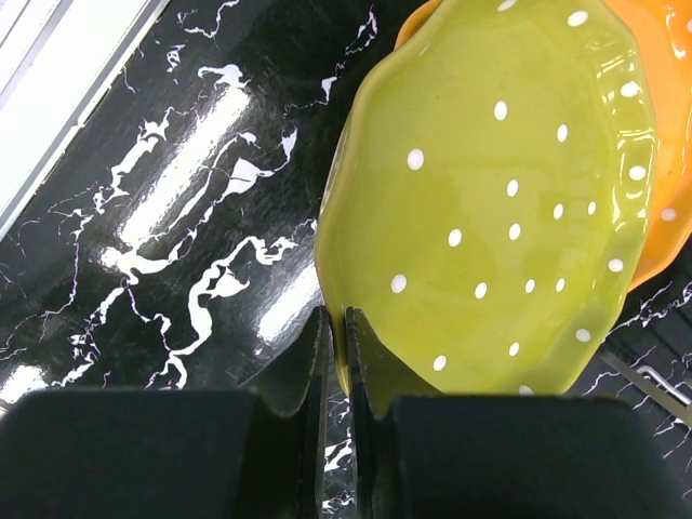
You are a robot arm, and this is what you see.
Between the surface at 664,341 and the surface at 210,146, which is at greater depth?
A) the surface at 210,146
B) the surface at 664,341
B
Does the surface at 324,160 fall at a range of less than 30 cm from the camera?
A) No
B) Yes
B
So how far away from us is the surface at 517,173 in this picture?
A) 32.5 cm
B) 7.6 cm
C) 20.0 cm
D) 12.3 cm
C
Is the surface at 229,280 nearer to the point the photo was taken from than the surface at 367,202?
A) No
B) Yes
A
